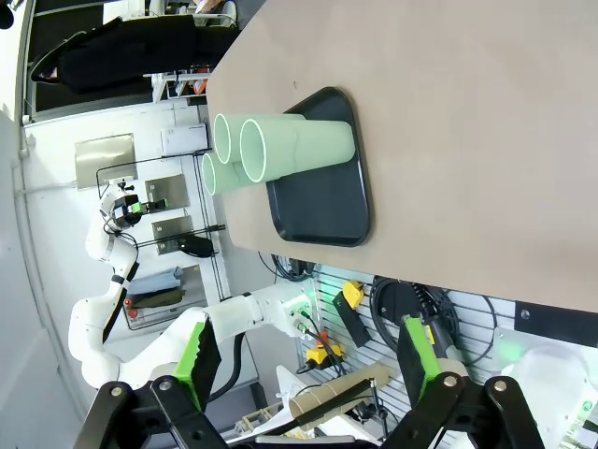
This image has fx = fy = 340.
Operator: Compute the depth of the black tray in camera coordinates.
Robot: 62.5 cm
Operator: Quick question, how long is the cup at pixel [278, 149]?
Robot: 16.7 cm
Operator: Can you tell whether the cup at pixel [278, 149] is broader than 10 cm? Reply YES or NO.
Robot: NO
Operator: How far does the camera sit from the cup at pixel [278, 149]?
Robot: 42.7 cm
